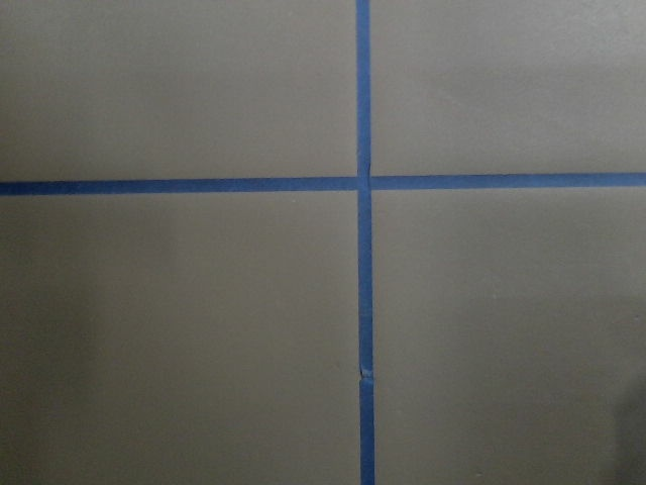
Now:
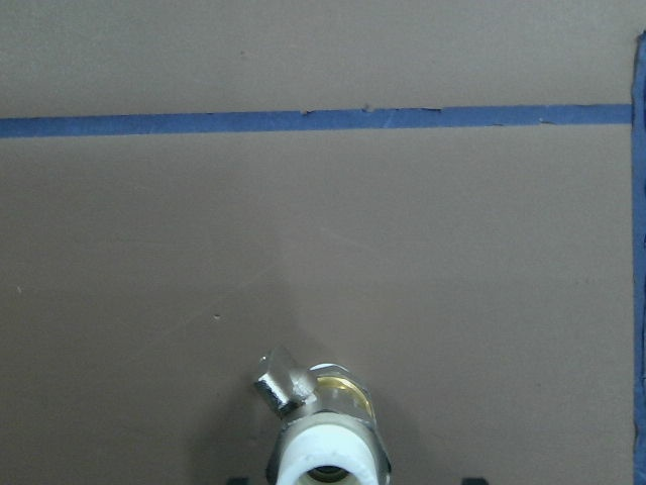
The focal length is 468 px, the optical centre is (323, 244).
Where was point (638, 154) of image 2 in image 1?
out of view
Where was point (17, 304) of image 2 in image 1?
[487, 320]
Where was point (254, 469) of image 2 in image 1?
out of view
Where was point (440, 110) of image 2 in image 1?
out of view
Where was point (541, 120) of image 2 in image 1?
out of view
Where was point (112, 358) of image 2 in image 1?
[556, 359]
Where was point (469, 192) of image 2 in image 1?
out of view
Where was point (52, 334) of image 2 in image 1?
[512, 342]
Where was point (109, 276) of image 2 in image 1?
[554, 301]
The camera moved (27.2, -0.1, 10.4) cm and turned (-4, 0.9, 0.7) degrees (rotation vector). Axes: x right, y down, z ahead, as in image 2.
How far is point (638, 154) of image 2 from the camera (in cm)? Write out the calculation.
In image 1: out of view, so can't triangulate
Estimated depth ≈ 23.1 cm
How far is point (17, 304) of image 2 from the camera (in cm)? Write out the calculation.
In image 1: (487, 320)
Lens distortion: small
Without the rotation = (487, 320) rotated by (4, -0.9, -0.7) degrees = (478, 285)
Shift in x = 478 - 17 = 461 px
Pixels from centre = 478 - 323 = 155 px
Depth = (focal length × move right - pixels from centre × move ahead) / shift = (468 × 27.2 - 155 × 10.4) / 461 = (12729.6 - 1612) / 461 = 11117.6 / 461 = 24.1 cm
